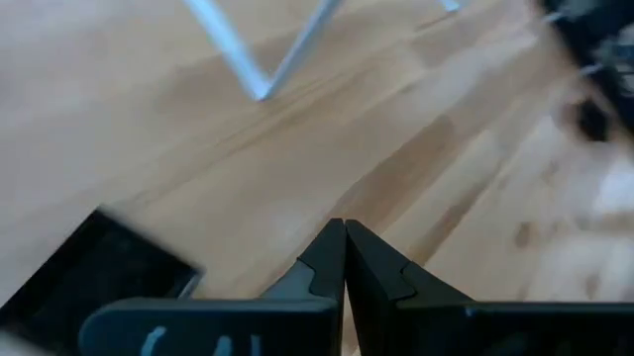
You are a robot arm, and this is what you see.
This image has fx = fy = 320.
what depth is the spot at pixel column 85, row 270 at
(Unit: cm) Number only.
15.2
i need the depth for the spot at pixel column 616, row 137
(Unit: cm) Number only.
52.6
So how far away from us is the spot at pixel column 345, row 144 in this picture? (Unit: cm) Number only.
25.7
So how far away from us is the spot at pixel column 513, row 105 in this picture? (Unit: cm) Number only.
40.1
